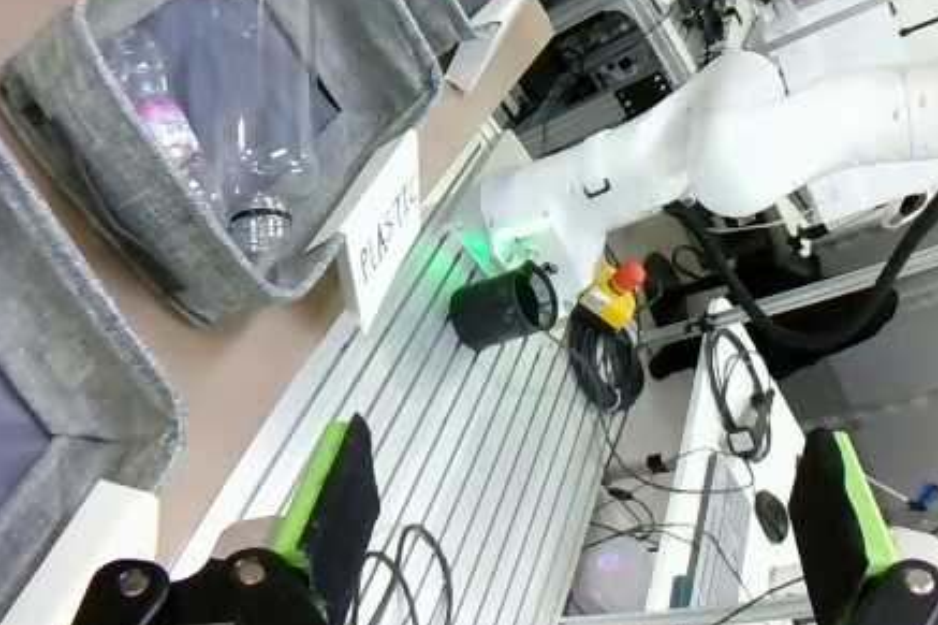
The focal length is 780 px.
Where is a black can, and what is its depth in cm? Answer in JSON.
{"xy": [505, 308], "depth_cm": 89.4}
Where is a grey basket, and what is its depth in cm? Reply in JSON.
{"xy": [63, 99], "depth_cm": 36.7}
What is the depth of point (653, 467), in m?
1.09
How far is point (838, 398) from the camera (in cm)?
387.3
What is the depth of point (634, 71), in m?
2.38
